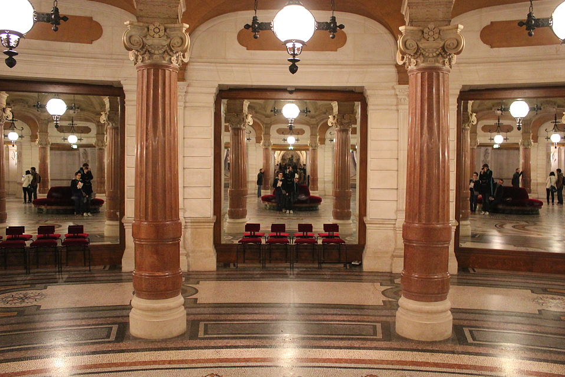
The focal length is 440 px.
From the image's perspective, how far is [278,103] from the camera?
2259 centimetres

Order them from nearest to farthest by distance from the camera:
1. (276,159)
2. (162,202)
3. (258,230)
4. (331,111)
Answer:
(162,202) < (258,230) < (331,111) < (276,159)

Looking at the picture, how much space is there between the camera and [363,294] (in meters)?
6.47

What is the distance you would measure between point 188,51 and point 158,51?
60cm

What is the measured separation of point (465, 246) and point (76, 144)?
20.2 metres

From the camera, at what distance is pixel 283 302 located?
19.8 feet

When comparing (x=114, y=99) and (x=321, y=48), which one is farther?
(x=114, y=99)

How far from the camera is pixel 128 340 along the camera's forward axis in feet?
15.5

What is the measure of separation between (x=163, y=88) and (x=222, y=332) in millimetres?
2835

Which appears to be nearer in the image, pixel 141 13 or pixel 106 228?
pixel 141 13

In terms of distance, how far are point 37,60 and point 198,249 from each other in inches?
167

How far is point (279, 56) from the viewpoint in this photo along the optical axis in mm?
7909

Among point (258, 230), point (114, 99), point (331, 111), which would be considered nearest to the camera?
point (258, 230)

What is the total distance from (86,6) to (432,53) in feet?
19.6

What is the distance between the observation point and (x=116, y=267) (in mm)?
8124

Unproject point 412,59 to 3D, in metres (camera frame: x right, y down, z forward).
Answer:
(1.47, -1.46, 4.91)

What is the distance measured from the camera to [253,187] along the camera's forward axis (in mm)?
25872

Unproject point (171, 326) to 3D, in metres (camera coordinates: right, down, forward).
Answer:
(-1.23, 1.53, 4.83)

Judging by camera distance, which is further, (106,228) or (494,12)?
(106,228)

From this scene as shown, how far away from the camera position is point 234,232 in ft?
38.9

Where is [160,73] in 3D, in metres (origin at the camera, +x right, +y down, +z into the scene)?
(-1.35, -1.28, 4.84)

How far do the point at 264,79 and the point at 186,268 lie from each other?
3729 millimetres

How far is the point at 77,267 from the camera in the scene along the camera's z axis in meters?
8.18
